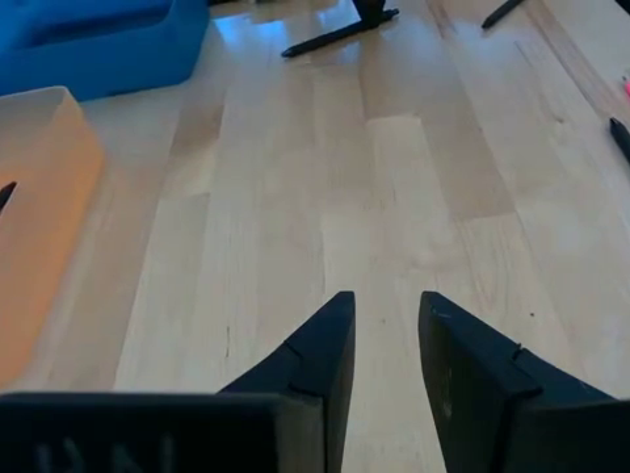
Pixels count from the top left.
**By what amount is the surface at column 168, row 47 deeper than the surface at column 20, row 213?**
approx. 14.1 centimetres

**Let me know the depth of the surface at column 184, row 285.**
approx. 31.8 centimetres

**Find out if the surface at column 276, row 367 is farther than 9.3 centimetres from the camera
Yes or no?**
no

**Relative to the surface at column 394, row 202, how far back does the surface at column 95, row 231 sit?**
approx. 4.9 centimetres

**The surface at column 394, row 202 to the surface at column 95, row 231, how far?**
approx. 25.1 centimetres

